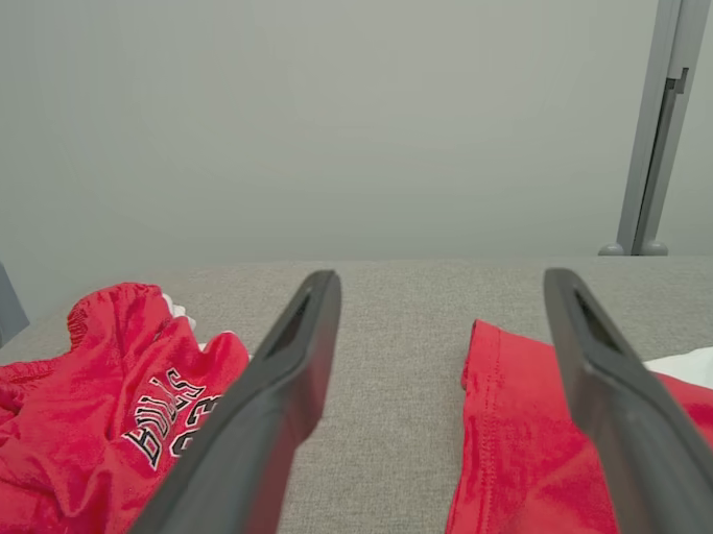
Operator: So how far away from us is the surface at (253, 272) in this picture? [cm]
Robot: 49 centimeters
Operator: Estimate the depth separation of the surface at (661, 178) relative to the surface at (693, 14). [cm]
Robot: 11 centimeters
Operator: Given the surface at (504, 150) and the surface at (60, 227), return the one closer to the camera.
Robot: the surface at (504, 150)
Operator: Can you measure the surface at (504, 150) to the surface at (253, 272)? [cm]
Robot: 39 centimeters
Operator: From the camera, how far is the surface at (105, 39)? [cm]
Robot: 67 centimeters
Operator: How far does the surface at (635, 251) lie from the point of view of this shot? [cm]
Robot: 75 centimeters
